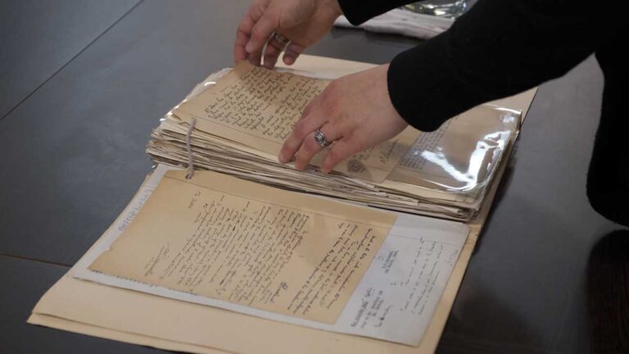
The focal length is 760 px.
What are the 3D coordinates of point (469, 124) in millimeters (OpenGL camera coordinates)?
(193, 66, -947)

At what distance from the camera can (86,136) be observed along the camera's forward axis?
1013 mm

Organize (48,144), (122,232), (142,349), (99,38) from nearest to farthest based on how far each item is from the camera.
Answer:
(142,349), (122,232), (48,144), (99,38)

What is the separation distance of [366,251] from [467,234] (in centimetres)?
11

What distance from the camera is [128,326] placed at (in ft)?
2.32

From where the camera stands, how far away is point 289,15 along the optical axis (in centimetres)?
104

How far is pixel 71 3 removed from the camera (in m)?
1.41

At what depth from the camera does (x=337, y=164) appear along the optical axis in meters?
0.83

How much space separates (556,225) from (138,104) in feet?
1.93

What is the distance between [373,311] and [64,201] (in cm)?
41

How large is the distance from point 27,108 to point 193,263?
473 mm

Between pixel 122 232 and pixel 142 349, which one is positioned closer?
pixel 142 349

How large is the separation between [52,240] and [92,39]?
53 cm

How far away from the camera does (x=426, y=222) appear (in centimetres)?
82

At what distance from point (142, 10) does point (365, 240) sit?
2.46 feet

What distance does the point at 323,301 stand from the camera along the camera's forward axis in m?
0.72

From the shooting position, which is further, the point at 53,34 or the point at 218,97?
the point at 53,34

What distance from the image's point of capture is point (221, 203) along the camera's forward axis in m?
0.86

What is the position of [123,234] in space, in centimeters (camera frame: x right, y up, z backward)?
(-20, -6, -82)

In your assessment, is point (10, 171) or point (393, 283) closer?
point (393, 283)

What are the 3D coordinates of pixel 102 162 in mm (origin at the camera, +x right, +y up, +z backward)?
(-265, 18, -956)

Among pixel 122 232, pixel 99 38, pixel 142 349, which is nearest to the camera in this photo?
pixel 142 349

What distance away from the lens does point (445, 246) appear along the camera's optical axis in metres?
0.79
